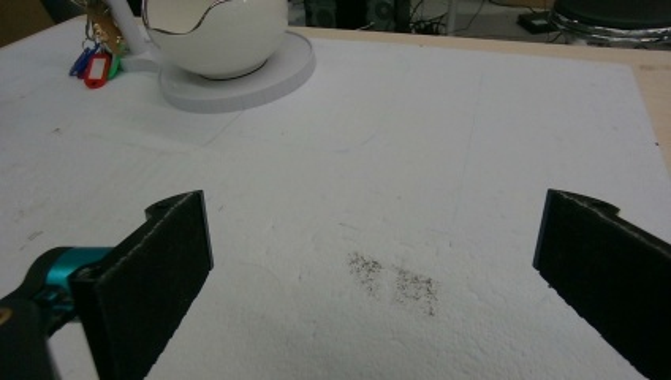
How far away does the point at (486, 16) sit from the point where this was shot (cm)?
The point at (486, 16) sits about 204.1 centimetres away.

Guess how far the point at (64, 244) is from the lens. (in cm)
22.3 centimetres from the camera.

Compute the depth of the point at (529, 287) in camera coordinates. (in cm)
Depth: 17.5 centimetres.

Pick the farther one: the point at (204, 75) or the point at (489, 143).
My answer is the point at (204, 75).

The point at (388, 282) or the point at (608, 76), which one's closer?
The point at (388, 282).

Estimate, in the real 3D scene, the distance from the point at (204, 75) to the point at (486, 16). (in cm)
220.0 centimetres

